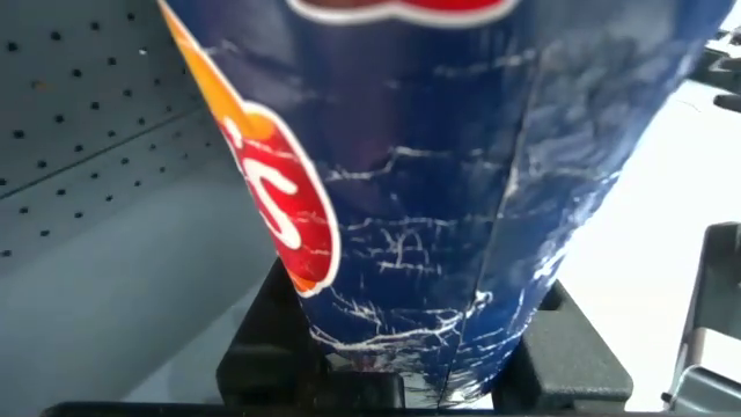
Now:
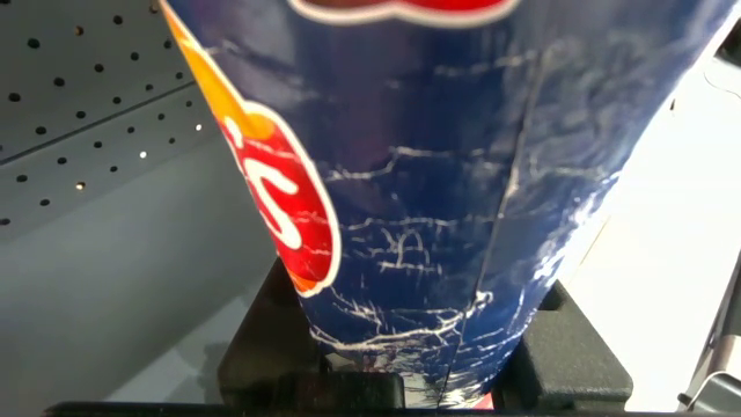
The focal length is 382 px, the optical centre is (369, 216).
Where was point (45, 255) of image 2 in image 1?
[44, 281]
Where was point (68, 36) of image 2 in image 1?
[65, 77]
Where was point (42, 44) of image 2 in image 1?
[41, 83]
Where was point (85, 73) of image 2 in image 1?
[81, 110]
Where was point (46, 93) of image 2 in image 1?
[47, 128]
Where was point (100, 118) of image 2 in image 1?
[96, 151]
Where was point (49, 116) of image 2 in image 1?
[49, 150]
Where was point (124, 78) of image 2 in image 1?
[118, 113]
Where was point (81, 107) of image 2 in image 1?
[79, 141]
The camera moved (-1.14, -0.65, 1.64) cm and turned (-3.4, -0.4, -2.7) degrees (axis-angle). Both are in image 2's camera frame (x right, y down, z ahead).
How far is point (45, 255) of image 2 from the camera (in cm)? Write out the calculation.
In image 1: (44, 281)
Lens distortion: small
Corrected for the turn = (44, 281) rotated by (3.4, 0.4, 2.7) degrees = (49, 243)
Disparity in y = 243 - 255 = -12 px
Pixels from centre = 243 - 216 = 27 px
Depth = (focal length * move down - pixels from centre * move ahead) / disparity = (382 * (-0.65) - 27 * 1.64) / (-12) = (-248.3 - 44.28) / (-12) = -292.58 / (-12) = 24.4 cm
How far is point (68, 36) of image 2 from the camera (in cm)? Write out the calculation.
In image 1: (65, 77)
Lens distortion: small
Corrected for the turn = (65, 77) rotated by (3.4, 0.4, 2.7) degrees = (69, 37)
Disparity in x = 69 - 68 = 1 px, too small to triangulate
Depth ~ 23.1 cm
